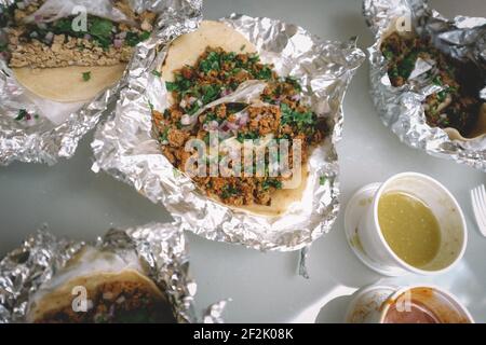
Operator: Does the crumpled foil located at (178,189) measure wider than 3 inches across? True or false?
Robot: true
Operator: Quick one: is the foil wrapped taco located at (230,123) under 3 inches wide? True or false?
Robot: false
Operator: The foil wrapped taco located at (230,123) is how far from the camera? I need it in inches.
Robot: 20.0
